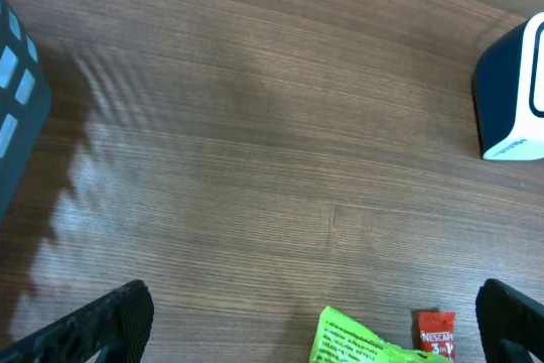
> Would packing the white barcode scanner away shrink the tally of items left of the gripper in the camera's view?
No
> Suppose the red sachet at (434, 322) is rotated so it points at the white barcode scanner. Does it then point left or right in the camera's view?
Right
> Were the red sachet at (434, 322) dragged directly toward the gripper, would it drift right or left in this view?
Left
